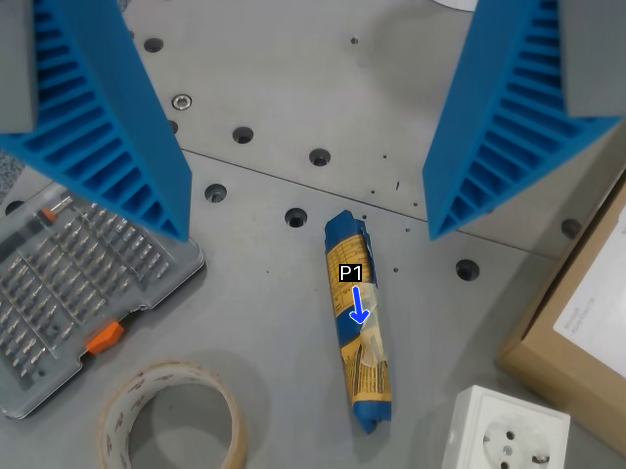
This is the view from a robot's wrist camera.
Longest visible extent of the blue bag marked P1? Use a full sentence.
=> The estimated length of the blue bag marked P1 is 15.5 cm.
